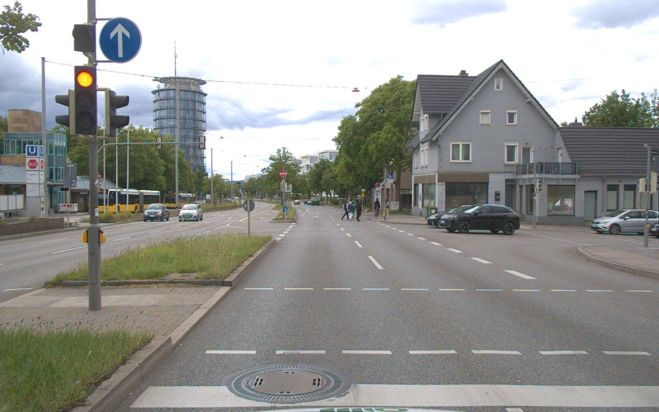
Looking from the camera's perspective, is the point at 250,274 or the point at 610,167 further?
the point at 610,167

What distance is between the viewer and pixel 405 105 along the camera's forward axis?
197ft

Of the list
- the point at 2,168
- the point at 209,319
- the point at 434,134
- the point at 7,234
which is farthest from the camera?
the point at 2,168

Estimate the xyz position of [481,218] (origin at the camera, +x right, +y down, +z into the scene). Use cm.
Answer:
(786, 81, 2976)

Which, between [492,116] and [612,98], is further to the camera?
[612,98]

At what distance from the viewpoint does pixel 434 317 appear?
754cm

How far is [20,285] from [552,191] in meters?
41.2

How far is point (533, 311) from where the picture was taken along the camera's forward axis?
26.5ft

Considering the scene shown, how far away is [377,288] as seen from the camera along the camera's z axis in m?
10.0

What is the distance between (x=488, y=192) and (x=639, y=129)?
41.5 feet

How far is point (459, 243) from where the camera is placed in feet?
69.9

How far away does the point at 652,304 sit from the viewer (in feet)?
28.7

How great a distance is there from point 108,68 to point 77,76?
434 millimetres

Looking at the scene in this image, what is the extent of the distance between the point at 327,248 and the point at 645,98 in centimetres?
5314

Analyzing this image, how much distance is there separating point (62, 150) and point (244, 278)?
202 feet

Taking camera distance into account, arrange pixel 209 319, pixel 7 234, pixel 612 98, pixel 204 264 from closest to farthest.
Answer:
pixel 209 319 < pixel 204 264 < pixel 7 234 < pixel 612 98

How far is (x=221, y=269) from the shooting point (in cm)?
1040

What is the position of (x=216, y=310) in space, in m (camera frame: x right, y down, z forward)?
(-1.66, 1.44, 7.77)

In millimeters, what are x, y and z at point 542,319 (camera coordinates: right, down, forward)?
(2807, 1508, 7500)

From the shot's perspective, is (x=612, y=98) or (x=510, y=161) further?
(x=612, y=98)

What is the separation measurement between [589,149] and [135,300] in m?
40.5

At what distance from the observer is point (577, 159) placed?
135ft

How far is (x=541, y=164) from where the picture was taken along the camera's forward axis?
3981 centimetres
